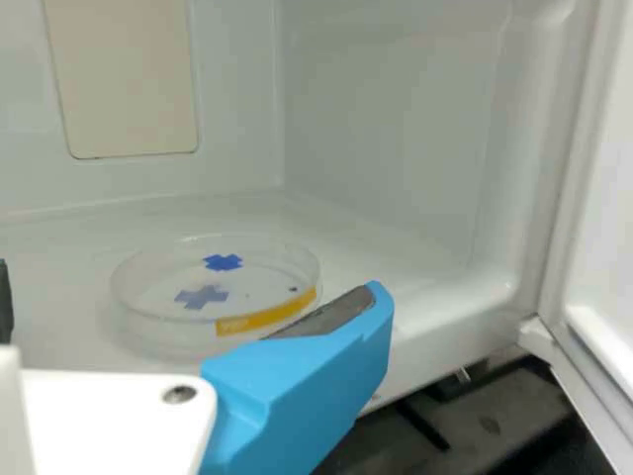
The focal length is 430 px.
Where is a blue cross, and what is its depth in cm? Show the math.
Position in the image: (208, 294)
Opposite edges: (183, 301), (228, 292)
Size in pixels = √((228 - 183)² + (301 - 292)²) = 46 px
Actual size ≈ 2.4 cm
Distance from the camera = focal length · actual size / size in pixels = 430 · 2.4 / 46 = 22.4 cm
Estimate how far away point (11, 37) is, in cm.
32.7
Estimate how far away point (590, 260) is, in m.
0.19
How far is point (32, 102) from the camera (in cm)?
34.5
